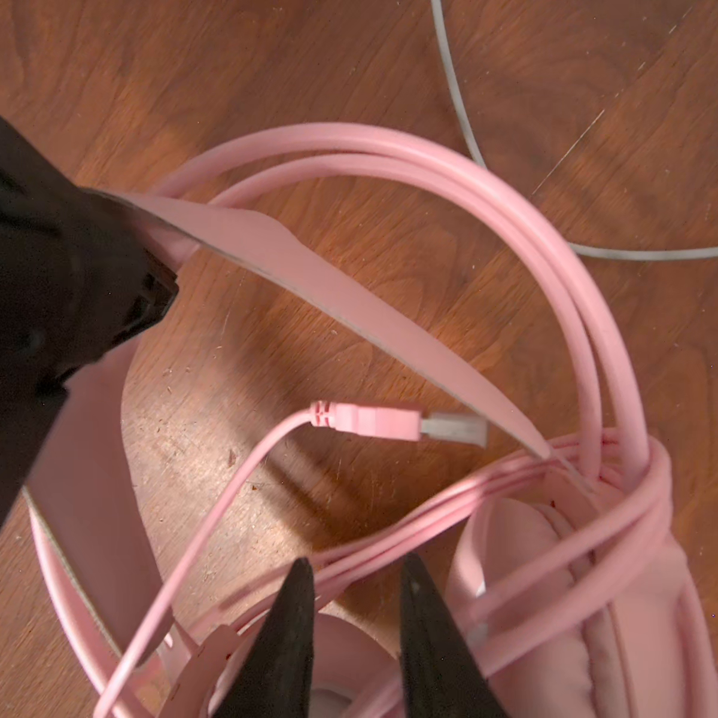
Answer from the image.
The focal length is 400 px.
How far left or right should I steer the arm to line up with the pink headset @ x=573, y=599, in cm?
right by 4.7 centimeters
